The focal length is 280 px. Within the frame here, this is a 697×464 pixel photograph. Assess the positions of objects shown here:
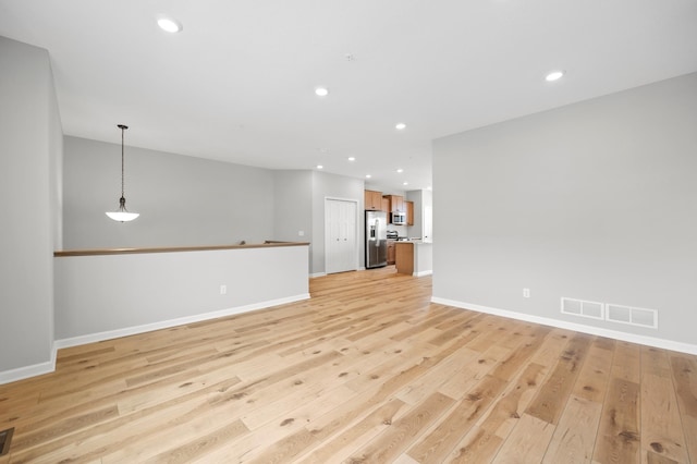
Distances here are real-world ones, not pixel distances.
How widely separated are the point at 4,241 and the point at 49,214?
0.35 m

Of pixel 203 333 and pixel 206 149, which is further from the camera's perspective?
pixel 206 149

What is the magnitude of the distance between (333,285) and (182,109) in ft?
13.8

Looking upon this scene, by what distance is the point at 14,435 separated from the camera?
1711mm

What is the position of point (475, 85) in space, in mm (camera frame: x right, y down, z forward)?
(1346, -1554, 2953)

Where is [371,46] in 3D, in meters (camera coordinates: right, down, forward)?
(0.20, -1.56, 2.34)

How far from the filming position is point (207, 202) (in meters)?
6.12

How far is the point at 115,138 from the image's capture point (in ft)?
15.7

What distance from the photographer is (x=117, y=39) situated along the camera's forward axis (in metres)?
2.28

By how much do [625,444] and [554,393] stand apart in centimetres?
50

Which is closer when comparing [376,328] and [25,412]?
[25,412]

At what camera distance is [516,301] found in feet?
12.6

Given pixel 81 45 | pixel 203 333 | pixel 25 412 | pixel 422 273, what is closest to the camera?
pixel 25 412

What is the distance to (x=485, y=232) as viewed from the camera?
4.16 meters

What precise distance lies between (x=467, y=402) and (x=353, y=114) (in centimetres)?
338

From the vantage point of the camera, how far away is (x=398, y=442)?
5.37 feet

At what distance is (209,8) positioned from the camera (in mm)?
1953

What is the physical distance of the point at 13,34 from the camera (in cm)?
225

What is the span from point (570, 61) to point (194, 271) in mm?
4796

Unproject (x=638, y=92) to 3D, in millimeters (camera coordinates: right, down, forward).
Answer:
(3145, -1516, 3016)

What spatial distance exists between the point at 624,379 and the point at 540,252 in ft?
5.43

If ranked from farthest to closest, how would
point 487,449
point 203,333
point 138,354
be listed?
point 203,333
point 138,354
point 487,449
